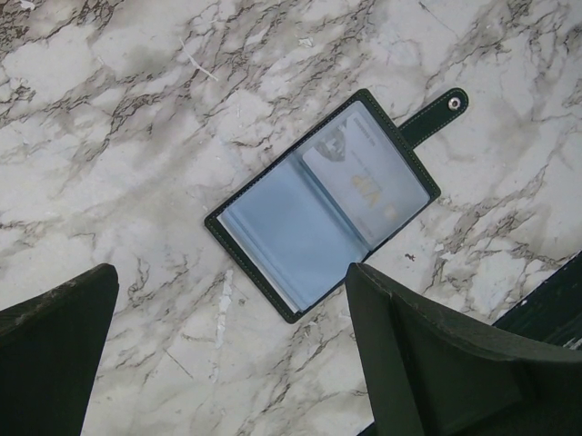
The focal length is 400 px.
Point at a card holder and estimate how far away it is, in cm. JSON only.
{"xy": [315, 213], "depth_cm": 28.7}
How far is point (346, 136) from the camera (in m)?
0.29
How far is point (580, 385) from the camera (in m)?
0.05
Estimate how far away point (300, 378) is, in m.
0.30
